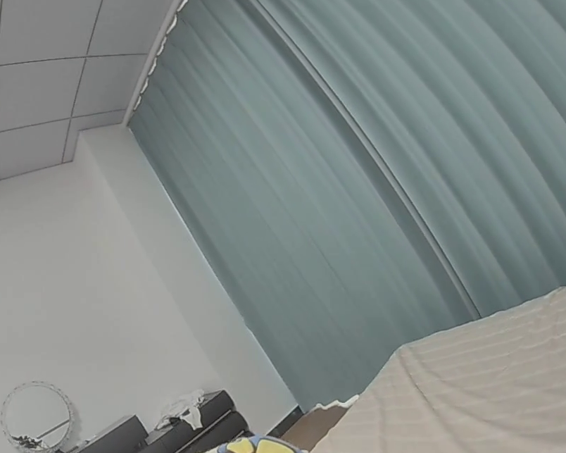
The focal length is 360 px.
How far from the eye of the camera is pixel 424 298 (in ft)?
5.870

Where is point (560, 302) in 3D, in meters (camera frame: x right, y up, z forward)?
(0.930, -0.231, 1.039)

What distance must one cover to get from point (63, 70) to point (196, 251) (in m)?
1.666

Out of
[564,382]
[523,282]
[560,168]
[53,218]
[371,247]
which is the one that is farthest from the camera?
[53,218]

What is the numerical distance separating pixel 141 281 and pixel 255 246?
99.5 centimetres

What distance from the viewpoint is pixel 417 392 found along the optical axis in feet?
3.642

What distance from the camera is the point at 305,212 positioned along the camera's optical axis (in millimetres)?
2126

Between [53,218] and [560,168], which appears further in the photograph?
[53,218]

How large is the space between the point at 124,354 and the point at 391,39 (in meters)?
2.582

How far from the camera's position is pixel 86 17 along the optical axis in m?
1.893

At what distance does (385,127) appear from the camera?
5.534 ft

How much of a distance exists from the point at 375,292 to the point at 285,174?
2.780 feet

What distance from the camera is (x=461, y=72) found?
1.402m

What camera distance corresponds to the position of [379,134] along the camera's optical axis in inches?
67.55

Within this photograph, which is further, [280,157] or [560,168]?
[280,157]

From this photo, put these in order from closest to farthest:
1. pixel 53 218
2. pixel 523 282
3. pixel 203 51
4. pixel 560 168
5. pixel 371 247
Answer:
pixel 560 168 → pixel 523 282 → pixel 371 247 → pixel 203 51 → pixel 53 218

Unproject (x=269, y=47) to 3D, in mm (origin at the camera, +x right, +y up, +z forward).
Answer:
(-60, 997, 1939)

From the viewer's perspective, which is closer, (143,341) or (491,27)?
(491,27)

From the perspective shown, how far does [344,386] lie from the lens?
7.610 ft

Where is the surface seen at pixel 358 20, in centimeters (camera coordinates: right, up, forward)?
(36.6, 97.0, 160.0)

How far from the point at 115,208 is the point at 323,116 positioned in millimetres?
1803

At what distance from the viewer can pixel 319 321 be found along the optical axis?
90.60 inches

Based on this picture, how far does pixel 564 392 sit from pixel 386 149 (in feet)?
4.213
